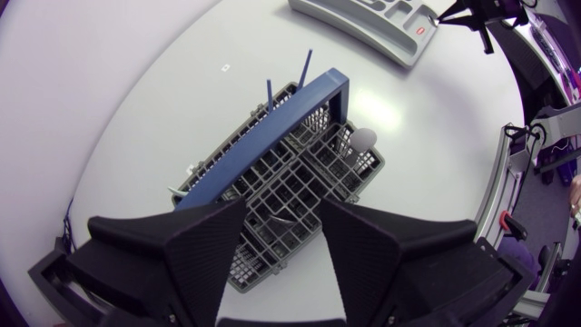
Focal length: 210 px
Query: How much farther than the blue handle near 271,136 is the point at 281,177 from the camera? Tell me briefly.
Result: Roughly 3.5 in farther from the camera.
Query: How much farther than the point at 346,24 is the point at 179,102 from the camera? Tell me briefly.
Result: Roughly 2.6 in farther from the camera.
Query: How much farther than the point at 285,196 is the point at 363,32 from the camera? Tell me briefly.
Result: Roughly 5.1 in farther from the camera.
